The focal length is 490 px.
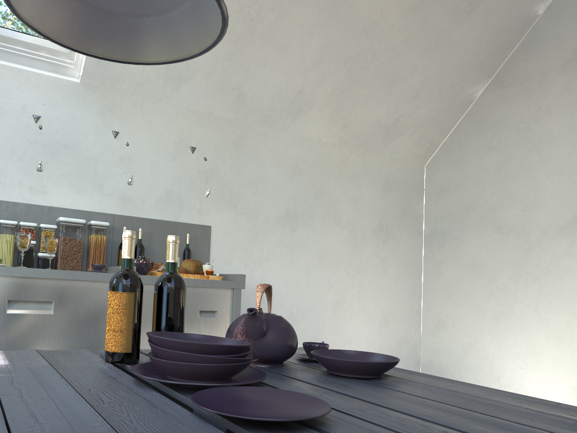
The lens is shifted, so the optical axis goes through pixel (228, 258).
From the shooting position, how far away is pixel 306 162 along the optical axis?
14.2ft

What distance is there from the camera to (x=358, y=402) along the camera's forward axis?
97 centimetres

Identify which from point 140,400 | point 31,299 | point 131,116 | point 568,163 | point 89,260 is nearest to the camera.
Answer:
point 140,400

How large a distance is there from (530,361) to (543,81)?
2291 millimetres

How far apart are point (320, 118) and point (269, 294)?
3.09 meters

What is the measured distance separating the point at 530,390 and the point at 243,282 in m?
2.58

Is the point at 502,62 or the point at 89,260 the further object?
the point at 502,62

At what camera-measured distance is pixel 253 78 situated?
3762 mm

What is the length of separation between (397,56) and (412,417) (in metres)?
3.82

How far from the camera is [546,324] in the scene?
3901 millimetres

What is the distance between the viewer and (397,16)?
3.74 metres

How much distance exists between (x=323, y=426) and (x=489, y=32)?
444 cm

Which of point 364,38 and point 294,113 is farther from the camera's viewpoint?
point 294,113

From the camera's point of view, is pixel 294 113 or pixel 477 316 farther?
pixel 477 316

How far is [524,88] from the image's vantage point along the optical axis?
418 cm

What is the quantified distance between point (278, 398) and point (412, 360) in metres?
4.39

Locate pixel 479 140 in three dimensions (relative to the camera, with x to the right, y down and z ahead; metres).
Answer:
(2.32, -1.08, 4.52)

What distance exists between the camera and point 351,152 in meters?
4.57

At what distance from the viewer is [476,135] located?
4548 millimetres

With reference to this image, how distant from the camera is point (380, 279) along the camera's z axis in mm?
4697

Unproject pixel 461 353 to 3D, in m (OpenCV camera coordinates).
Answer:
(2.14, 0.87, 4.53)

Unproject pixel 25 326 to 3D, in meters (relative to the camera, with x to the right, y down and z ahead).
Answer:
(-1.11, 0.37, 2.68)

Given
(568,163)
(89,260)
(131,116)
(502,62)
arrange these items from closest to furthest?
(89,260) → (131,116) → (568,163) → (502,62)
